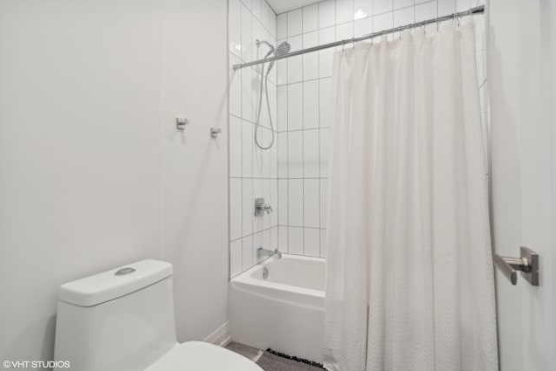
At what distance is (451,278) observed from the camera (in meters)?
1.21

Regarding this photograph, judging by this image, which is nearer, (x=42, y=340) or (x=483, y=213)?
(x=42, y=340)

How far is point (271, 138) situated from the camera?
2.40 m

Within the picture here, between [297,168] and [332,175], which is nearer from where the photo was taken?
[332,175]

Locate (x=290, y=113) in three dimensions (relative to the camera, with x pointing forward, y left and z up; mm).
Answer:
(2452, -111, 660)

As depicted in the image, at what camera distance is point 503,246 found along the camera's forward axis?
3.46 feet

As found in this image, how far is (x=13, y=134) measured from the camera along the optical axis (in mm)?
817

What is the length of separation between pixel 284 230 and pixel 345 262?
1091 mm

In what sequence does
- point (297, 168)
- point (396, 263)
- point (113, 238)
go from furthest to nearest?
point (297, 168) > point (396, 263) > point (113, 238)

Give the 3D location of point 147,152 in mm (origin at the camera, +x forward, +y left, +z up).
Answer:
(1256, 613, 155)

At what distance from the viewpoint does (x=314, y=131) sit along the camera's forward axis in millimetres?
2350

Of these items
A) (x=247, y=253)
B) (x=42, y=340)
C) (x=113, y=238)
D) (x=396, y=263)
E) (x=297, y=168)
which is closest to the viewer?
(x=42, y=340)

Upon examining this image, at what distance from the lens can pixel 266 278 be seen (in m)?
2.16

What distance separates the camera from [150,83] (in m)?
1.27

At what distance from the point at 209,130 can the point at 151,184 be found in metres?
0.54

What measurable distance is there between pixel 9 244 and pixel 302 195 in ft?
6.25

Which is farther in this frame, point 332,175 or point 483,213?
point 332,175

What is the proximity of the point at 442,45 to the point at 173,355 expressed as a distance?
5.92 feet

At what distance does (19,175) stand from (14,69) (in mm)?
323

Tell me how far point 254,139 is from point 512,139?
5.27 feet

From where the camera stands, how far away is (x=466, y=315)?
1.21 m

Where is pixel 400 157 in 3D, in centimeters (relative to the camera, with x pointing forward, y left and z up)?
(133, -60, 14)

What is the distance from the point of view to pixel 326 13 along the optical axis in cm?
233
